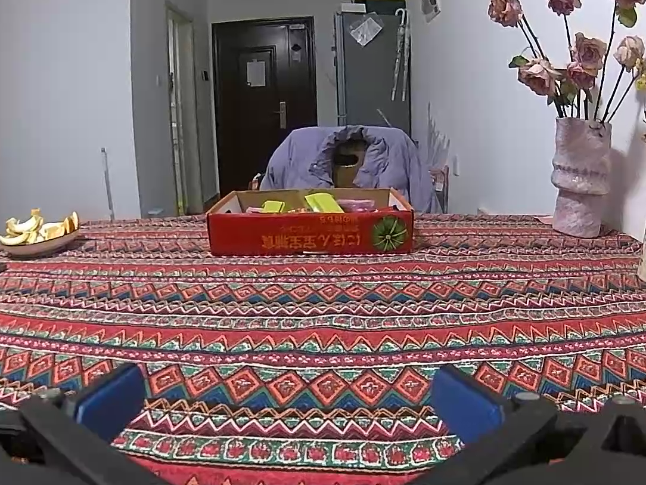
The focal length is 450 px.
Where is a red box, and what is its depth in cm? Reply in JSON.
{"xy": [236, 232], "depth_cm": 70.3}
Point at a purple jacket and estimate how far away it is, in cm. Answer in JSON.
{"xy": [300, 161], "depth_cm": 155.9}
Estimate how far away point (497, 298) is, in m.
0.52
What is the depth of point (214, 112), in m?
4.93
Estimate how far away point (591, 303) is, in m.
0.48
